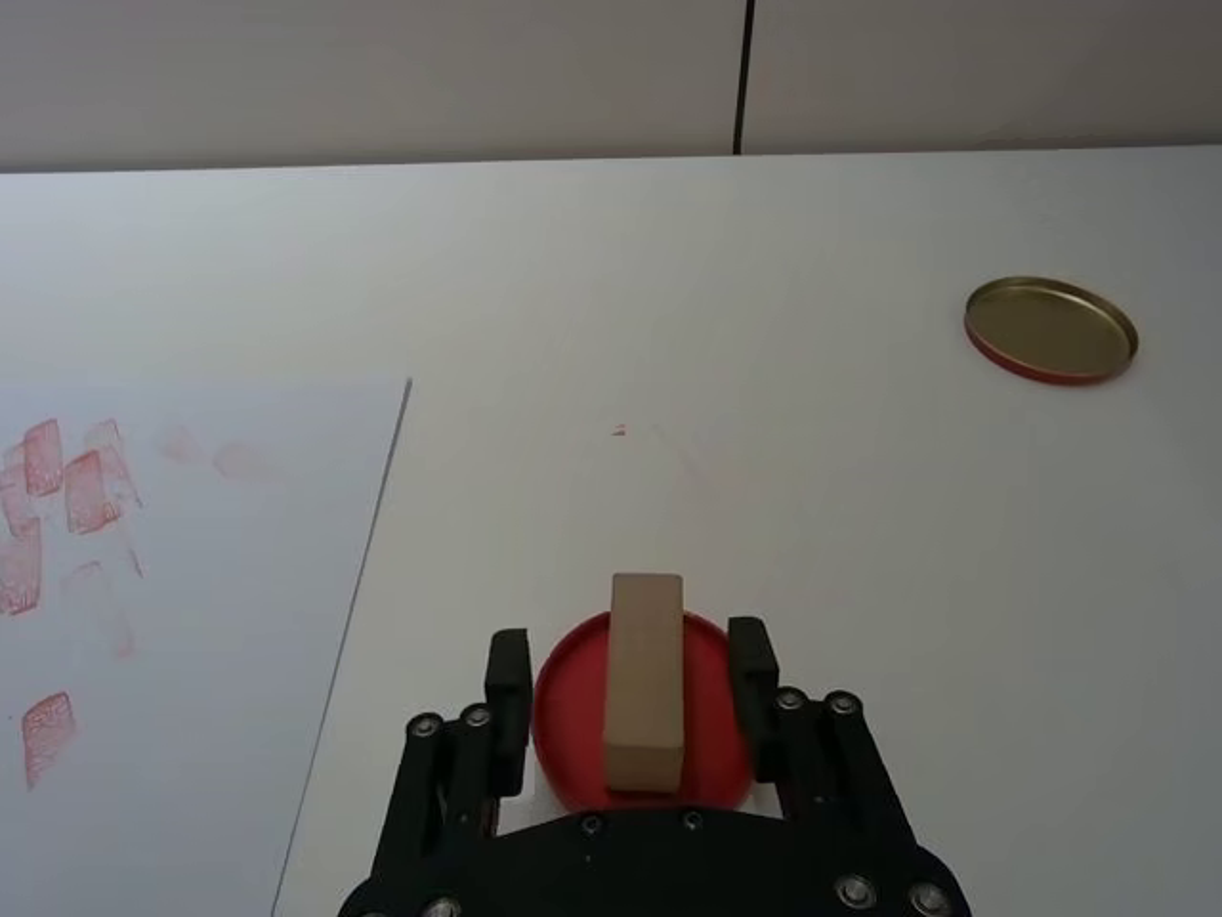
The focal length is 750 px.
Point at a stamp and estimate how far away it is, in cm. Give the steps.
Pixel: (646, 677)
Edge pixels: (644, 574), (644, 791)
Apparent size = 791 - 574 = 217 px
Real size ≈ 4.9 cm
Depth = focal length · real size / apparent size = 750 · 4.9 / 217 = 16.9 cm
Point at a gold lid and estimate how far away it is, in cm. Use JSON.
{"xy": [1049, 327], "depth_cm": 32.4}
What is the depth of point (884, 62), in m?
0.40
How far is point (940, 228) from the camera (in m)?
0.37
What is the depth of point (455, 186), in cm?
40.9
